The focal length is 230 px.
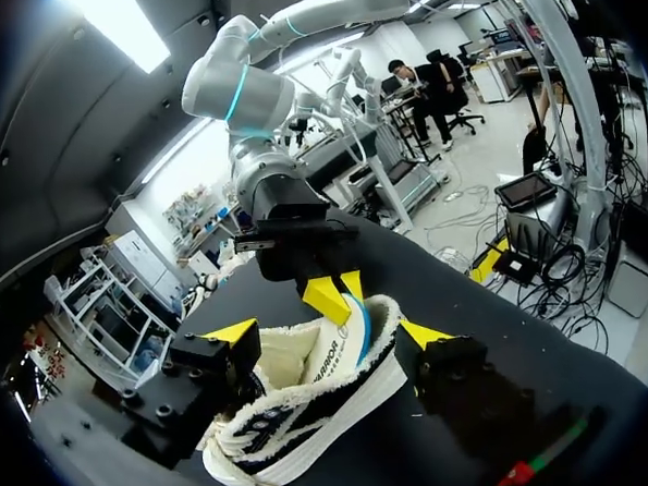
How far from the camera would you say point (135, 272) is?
294.1 cm

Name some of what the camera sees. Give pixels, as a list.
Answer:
- ceiling panel (120, 24)

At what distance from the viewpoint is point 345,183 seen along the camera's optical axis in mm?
2252

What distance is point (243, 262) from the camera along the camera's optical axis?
1.380 meters

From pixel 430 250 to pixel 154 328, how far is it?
3709 millimetres

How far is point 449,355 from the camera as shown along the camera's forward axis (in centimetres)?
6.7

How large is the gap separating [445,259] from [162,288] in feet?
13.992

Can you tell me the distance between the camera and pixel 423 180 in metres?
1.658

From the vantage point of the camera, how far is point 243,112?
0.257m

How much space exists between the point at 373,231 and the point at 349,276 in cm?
19.6

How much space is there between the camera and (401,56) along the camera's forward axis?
381.1cm

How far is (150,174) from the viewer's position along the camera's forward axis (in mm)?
3711

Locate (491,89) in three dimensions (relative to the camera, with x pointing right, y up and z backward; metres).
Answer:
(2.637, 2.431, -2.287)

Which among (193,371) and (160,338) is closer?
(193,371)

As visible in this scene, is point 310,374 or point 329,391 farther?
point 310,374

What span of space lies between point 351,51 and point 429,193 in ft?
4.121

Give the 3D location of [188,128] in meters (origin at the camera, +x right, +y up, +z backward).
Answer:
(-2.701, 2.278, -3.591)

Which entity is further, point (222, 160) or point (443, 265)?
point (222, 160)
